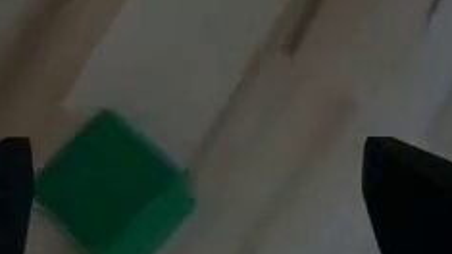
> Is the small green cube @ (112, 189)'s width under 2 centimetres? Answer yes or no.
no
